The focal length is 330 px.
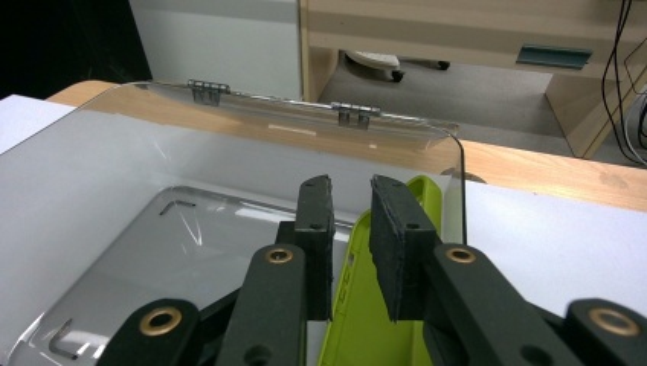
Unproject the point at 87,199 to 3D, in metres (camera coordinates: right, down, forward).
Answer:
(-0.158, 0.011, 0.222)

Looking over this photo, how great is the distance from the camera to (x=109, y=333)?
19.9 centimetres

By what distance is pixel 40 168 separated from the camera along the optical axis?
0.19m

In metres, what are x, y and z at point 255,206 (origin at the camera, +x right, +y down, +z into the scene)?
(-0.056, 0.020, 0.278)

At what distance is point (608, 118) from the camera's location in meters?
1.21

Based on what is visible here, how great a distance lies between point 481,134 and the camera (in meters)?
1.46

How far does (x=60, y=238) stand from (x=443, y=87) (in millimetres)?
1848

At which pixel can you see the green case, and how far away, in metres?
[359,321], 0.192 metres

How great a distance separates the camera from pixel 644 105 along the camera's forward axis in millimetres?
1294

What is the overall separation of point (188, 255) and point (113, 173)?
0.263ft

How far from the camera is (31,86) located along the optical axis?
1168mm

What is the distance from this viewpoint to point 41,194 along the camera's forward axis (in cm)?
19.1

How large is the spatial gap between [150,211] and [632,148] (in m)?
1.73

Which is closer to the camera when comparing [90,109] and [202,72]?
[90,109]

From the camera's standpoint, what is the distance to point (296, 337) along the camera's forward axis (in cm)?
4.9

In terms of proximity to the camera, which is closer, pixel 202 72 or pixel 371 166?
pixel 371 166

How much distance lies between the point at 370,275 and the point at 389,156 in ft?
0.26

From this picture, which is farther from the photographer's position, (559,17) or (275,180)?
(559,17)
